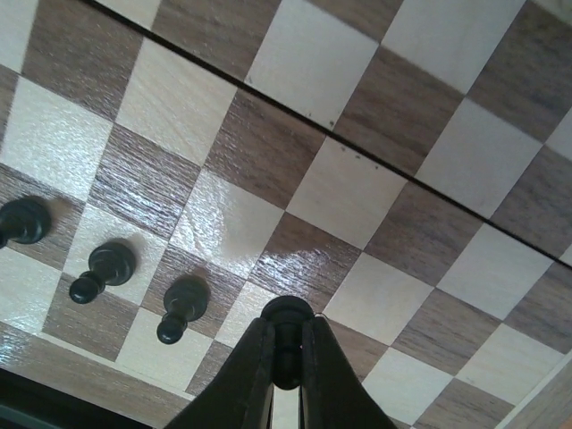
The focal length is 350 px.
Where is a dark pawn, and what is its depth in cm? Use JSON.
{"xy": [24, 219], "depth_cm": 11.3}
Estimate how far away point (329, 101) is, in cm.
10.7
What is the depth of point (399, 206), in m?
0.12
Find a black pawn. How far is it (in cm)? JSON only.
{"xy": [112, 261], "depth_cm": 11.7}
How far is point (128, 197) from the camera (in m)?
0.12
